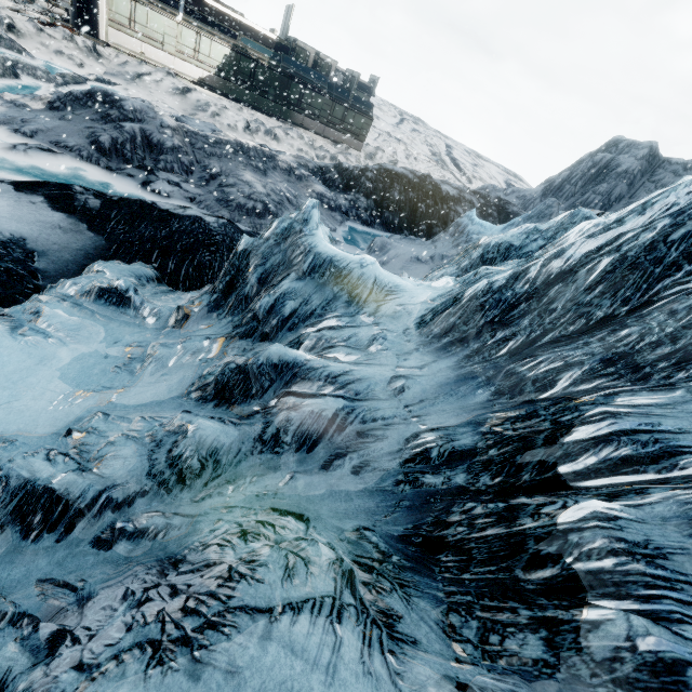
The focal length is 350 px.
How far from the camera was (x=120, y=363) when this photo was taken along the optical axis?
13.7 feet

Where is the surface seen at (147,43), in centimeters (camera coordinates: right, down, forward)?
(-1246, -1898, 2173)

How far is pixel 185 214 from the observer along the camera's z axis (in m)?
8.06

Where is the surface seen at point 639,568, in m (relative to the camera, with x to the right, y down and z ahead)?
(0.93, 0.70, 1.09)

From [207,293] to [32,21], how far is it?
976 inches

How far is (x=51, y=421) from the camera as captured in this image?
3.40m

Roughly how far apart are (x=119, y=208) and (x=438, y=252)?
421 inches

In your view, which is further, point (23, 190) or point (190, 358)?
point (23, 190)

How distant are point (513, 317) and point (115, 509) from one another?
3.31m

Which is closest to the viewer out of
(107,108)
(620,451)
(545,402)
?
(620,451)

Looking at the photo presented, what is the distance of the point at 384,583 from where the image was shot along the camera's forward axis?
1487mm

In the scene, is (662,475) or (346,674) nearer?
(346,674)

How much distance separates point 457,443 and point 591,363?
37.5 inches

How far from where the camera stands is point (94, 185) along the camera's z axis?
1006 cm

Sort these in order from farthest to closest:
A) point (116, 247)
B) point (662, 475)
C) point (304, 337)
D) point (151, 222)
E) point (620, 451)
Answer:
point (151, 222)
point (116, 247)
point (304, 337)
point (620, 451)
point (662, 475)

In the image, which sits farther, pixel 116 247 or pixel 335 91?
pixel 335 91

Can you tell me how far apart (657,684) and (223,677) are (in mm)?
1133

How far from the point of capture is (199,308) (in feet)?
14.9

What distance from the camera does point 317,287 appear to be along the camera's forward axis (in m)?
3.92

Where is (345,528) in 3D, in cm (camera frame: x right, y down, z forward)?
(0, 103, 195)

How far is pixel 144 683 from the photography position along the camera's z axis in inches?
36.5

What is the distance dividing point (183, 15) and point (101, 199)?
2268 centimetres

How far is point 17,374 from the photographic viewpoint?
3.88m
